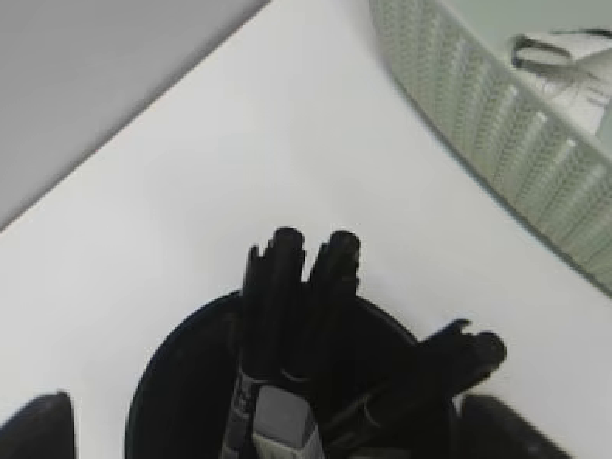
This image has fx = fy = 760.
Relative to the camera, pixel (541, 87) sits at a depth of 32.3 cm.
The depth of pixel (398, 196) is 31.6 cm.
Measured in 3D, the distance from pixel (426, 348) to pixel (541, 87) is 17.9 cm.
